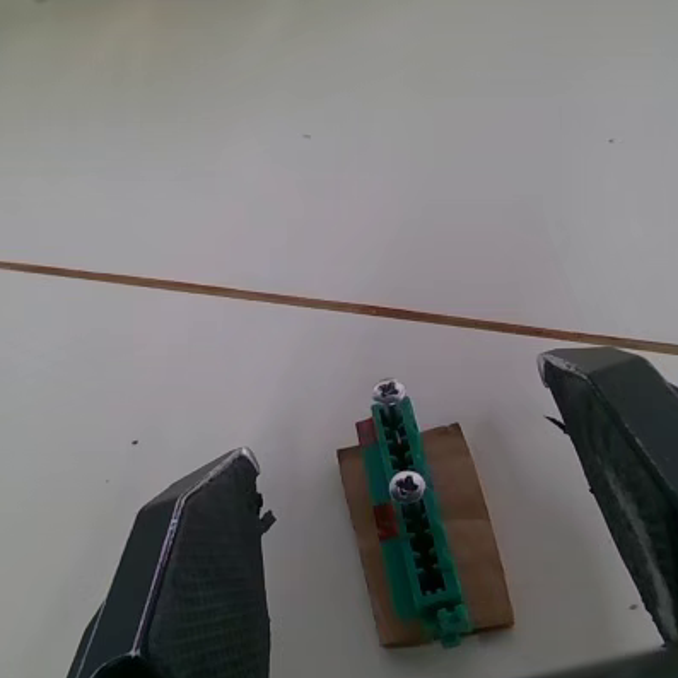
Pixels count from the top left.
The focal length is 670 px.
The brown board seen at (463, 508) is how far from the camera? Somewhere near 4.8 inches.
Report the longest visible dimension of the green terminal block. around 1.8 inches
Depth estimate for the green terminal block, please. That's 4.3 inches.
